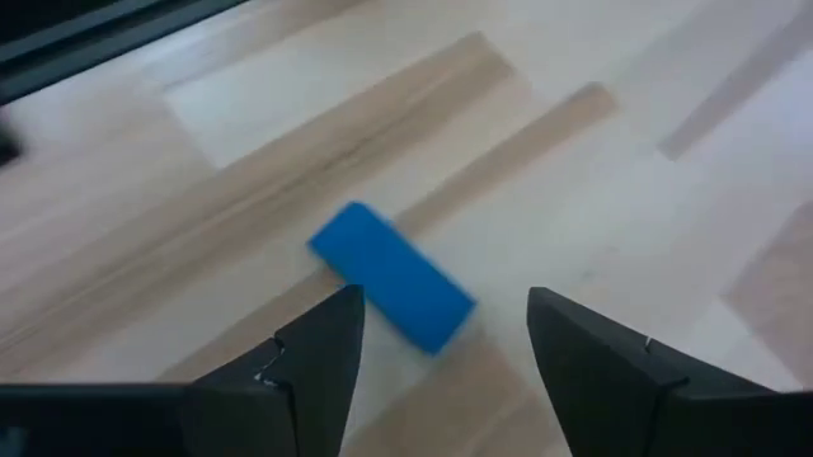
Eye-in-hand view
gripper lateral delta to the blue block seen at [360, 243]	1.0 inches to the left.
